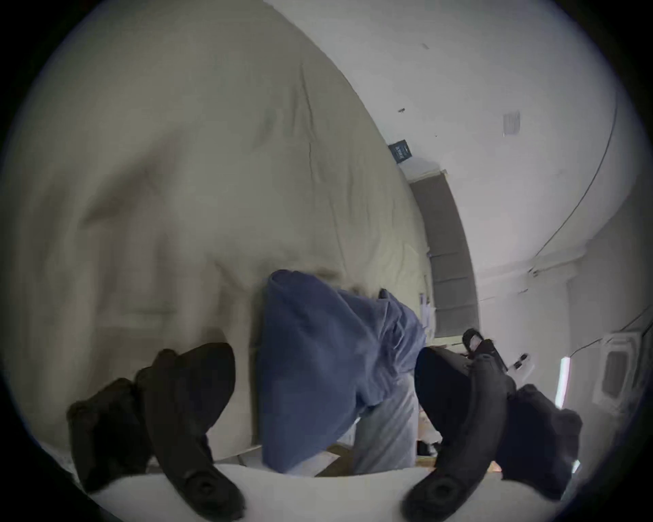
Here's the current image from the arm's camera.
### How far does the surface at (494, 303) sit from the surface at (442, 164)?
337.6 centimeters.

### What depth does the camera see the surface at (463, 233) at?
101.8 centimeters.

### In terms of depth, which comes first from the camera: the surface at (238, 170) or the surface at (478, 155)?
The surface at (238, 170).

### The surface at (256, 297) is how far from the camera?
12.3 centimeters.

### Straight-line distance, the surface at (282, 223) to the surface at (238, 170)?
5.6 centimeters.

